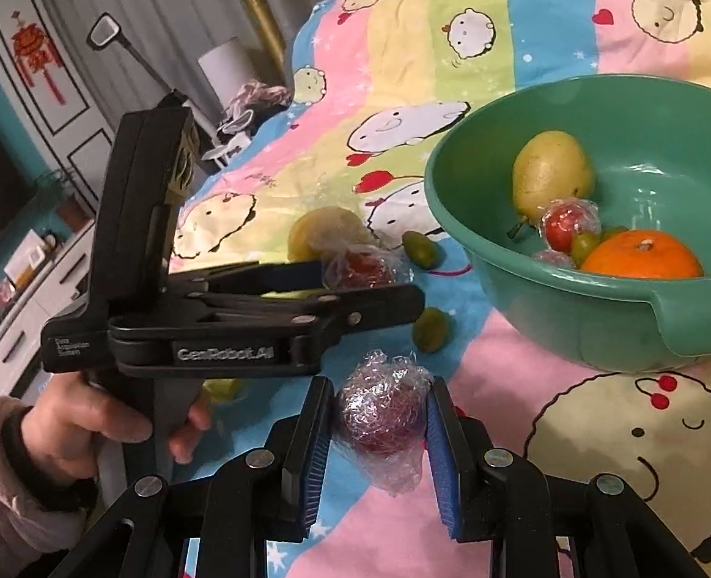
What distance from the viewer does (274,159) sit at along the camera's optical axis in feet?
1.79

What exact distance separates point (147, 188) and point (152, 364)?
0.208 ft

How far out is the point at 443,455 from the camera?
0.08m

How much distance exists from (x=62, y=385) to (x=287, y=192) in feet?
1.15

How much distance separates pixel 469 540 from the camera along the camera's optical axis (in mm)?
64

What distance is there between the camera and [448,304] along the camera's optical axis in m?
0.21

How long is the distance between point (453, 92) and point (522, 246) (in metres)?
0.38

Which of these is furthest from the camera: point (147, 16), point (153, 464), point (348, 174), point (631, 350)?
point (147, 16)

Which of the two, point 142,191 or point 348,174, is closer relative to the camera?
point 142,191

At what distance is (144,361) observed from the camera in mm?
113

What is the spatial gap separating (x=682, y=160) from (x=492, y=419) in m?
0.21

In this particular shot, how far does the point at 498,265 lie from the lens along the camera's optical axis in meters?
0.12

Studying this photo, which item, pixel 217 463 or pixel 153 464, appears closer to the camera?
pixel 153 464

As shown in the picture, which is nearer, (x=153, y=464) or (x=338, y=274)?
(x=153, y=464)

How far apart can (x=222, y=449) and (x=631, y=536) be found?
207 millimetres

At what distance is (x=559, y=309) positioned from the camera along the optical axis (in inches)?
4.62

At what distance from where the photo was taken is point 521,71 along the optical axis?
40.7 cm

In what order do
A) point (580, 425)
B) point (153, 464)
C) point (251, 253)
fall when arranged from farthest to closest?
point (251, 253)
point (153, 464)
point (580, 425)

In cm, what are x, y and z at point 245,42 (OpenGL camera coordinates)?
(-41.7, 90.1, -112.9)

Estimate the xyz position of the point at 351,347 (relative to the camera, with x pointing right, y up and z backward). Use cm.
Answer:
(-0.3, -3.4, -22.1)

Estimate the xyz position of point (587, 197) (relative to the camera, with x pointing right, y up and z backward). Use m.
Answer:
(0.142, 0.057, -0.197)

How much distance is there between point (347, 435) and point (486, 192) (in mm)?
179

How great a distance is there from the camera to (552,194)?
19.5 centimetres
